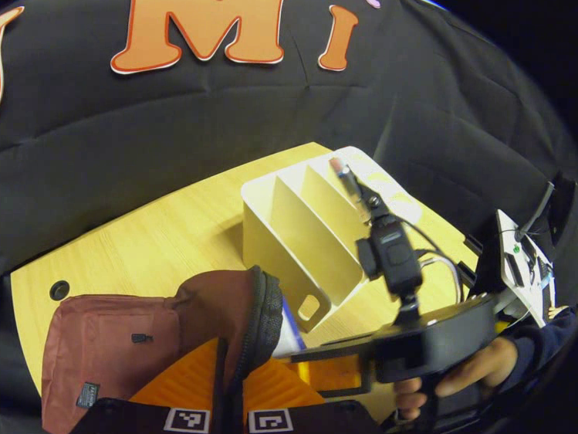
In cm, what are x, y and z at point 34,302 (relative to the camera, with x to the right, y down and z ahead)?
(-52.8, 19.5, 27.9)

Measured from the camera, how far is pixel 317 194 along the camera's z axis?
1.597ft

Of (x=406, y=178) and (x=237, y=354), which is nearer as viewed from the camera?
(x=237, y=354)

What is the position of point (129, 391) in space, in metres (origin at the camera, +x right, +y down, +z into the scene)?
(-0.187, 0.253, 0.188)

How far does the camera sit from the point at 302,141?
2.690 ft

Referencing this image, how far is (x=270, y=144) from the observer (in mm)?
717

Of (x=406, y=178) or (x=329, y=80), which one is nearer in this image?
(x=329, y=80)

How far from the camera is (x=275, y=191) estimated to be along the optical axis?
0.452m

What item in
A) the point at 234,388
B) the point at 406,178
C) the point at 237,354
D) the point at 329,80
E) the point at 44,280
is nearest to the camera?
the point at 234,388

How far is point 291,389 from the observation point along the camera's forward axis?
8.1 cm

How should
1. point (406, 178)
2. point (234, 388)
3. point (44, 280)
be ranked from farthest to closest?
1. point (406, 178)
2. point (44, 280)
3. point (234, 388)

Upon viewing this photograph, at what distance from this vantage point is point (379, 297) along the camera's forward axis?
48.4 cm

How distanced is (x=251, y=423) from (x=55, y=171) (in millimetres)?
489

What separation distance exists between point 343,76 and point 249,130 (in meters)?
0.441

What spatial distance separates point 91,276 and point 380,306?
2.023ft

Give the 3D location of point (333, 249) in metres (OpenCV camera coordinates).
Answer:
(0.074, 0.057, 0.391)

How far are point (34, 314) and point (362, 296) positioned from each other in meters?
0.709

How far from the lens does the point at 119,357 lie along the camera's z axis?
8.74 inches

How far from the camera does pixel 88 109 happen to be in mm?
268

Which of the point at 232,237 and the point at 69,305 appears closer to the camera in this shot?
the point at 69,305

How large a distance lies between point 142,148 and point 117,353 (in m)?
0.423

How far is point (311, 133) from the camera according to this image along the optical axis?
2.684 ft

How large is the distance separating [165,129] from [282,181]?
0.855 ft
